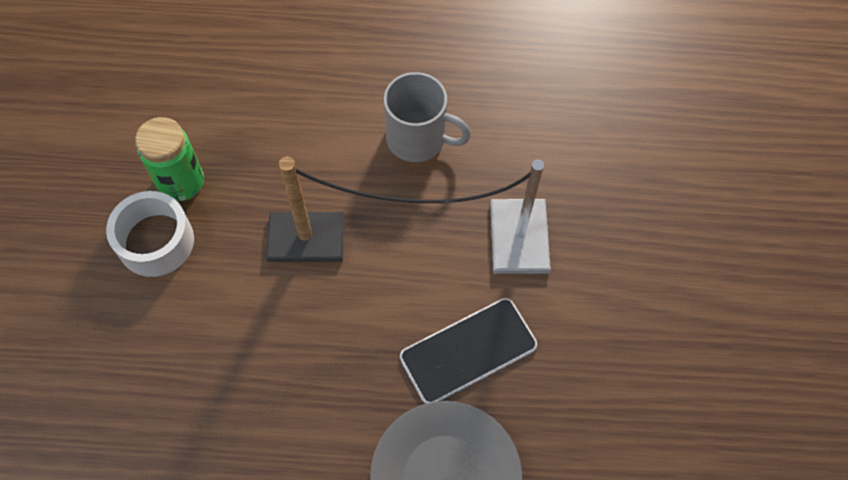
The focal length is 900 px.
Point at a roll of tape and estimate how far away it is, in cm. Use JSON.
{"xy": [138, 213], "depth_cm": 113.1}
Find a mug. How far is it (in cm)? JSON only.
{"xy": [418, 106], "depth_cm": 120.1}
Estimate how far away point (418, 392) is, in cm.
105.2
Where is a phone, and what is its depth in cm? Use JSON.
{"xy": [468, 351], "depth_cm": 107.0}
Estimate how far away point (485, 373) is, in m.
1.059
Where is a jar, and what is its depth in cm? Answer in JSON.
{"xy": [169, 158], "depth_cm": 106.3}
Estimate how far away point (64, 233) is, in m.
1.138
